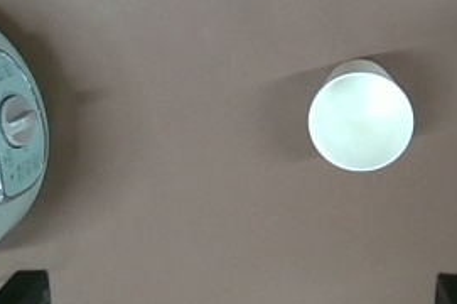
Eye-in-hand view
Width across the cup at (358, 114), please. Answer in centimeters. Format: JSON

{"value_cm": 7.6}

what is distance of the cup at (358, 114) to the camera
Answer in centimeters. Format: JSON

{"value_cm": 48.1}

